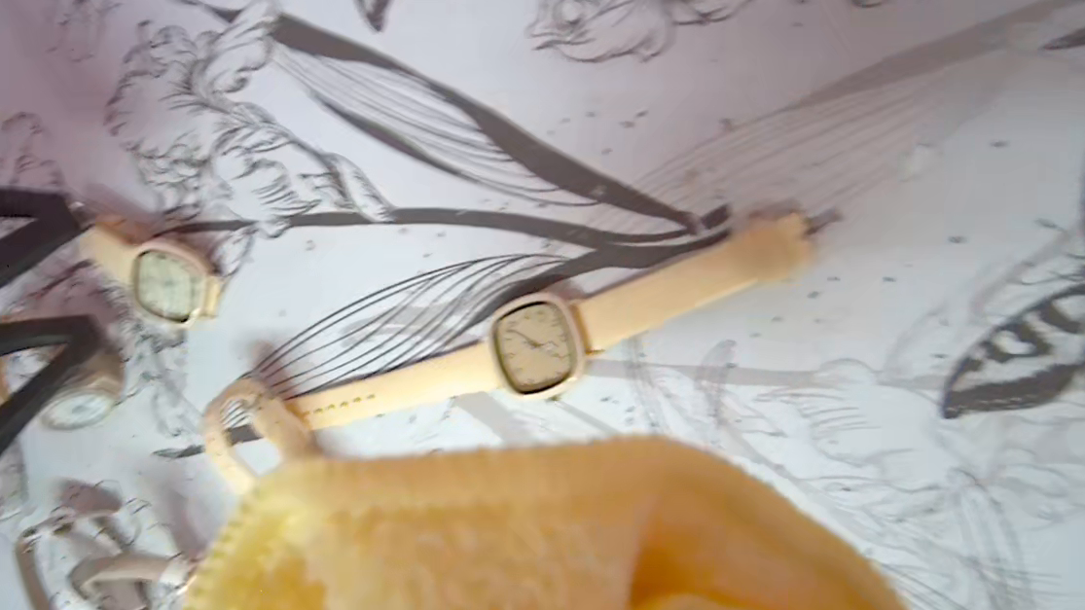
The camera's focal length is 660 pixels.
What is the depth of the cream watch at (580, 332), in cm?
24.5
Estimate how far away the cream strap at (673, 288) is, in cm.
19.7
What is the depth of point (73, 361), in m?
0.291
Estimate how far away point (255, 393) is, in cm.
27.2
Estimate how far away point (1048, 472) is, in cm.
18.0
